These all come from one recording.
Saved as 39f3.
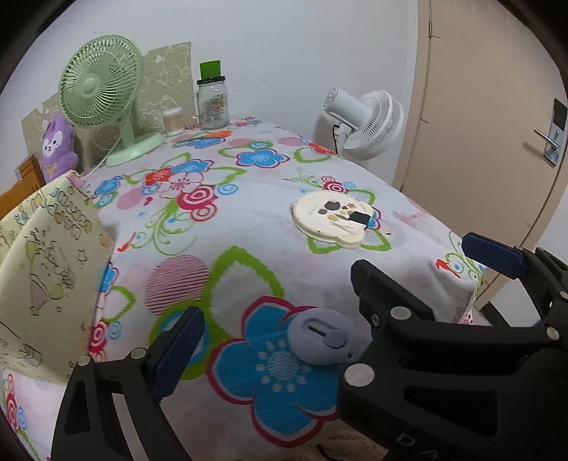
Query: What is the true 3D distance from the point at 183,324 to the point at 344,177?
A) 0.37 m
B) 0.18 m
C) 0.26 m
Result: C)
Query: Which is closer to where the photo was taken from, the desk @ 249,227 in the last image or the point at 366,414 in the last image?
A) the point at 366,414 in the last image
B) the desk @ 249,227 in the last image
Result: A)
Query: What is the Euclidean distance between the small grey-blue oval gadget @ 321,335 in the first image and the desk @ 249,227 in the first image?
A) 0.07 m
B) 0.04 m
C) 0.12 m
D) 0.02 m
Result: C)
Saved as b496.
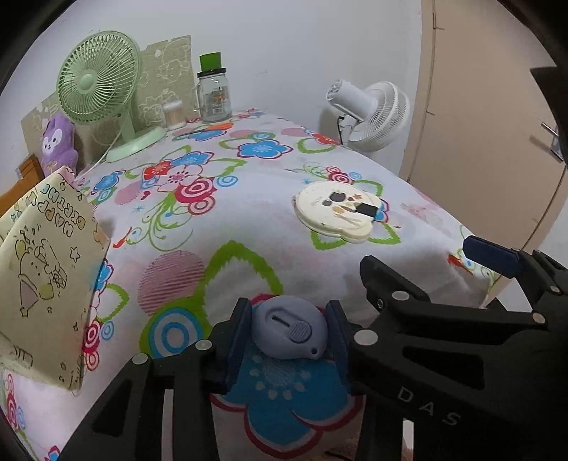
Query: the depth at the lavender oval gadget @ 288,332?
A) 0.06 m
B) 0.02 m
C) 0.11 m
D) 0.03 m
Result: C)
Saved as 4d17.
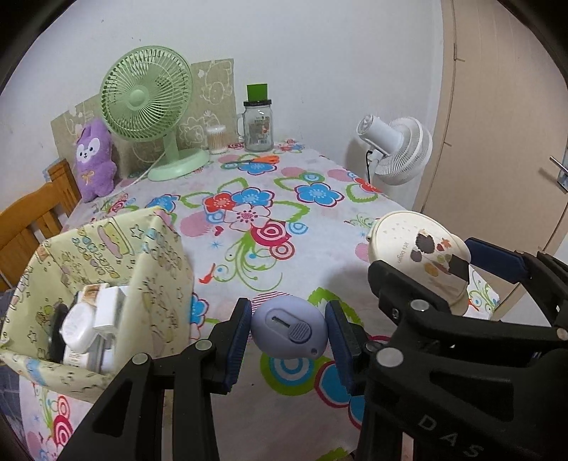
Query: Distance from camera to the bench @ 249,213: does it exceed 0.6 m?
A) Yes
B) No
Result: B)
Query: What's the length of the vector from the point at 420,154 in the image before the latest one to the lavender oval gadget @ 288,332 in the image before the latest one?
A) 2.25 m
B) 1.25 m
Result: B)
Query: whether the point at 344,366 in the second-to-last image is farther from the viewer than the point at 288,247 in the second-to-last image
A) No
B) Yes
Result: A)
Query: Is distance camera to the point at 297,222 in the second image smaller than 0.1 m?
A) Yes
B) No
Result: B)
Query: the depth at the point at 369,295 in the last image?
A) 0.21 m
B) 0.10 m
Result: A)
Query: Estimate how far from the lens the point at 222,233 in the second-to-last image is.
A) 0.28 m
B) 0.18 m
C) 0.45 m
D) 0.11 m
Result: B)
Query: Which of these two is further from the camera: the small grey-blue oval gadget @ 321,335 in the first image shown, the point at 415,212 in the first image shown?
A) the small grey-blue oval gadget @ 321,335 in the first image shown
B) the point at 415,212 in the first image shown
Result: B)
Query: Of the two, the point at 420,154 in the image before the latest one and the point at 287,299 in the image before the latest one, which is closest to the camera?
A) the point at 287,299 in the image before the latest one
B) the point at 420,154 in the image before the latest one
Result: A)
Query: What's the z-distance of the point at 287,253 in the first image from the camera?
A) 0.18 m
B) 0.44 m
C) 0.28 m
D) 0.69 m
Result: A)
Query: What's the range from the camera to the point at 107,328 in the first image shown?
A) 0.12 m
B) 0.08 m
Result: A)
